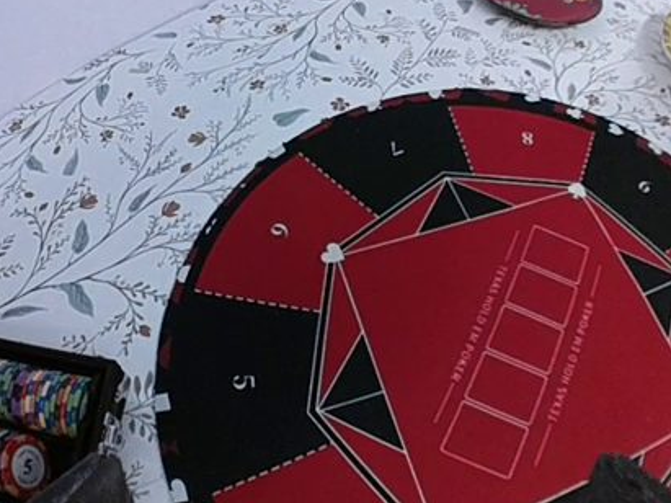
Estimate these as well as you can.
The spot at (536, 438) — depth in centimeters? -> 31.5cm
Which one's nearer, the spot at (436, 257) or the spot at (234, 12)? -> the spot at (436, 257)
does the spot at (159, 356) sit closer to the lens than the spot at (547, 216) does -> yep
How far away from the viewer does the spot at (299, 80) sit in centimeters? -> 49.1cm
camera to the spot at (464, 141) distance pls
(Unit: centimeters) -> 44.6cm
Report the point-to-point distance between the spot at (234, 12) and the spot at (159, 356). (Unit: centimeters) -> 38.6cm
